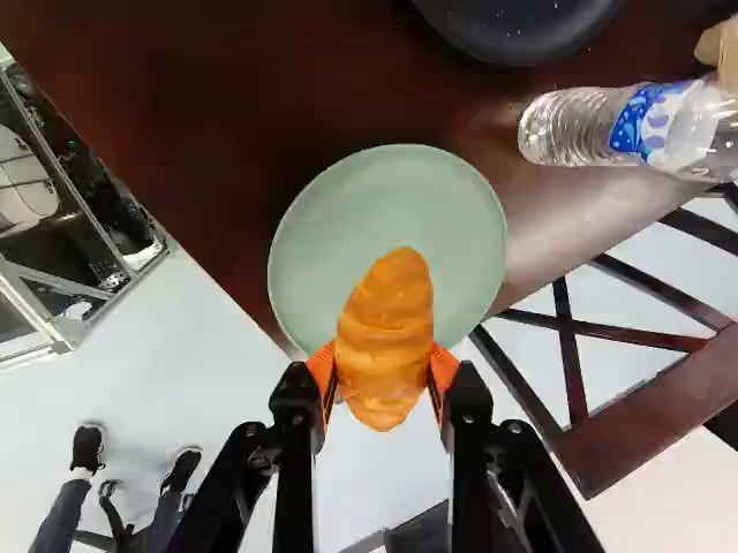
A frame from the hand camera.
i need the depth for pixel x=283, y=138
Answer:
About 21.9 cm.
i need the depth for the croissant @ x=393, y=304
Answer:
About 14.9 cm.
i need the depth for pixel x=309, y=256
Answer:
About 26.2 cm.
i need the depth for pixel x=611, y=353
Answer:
About 186.2 cm.
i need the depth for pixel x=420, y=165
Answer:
About 24.6 cm.
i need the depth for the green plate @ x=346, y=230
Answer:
About 26.1 cm.
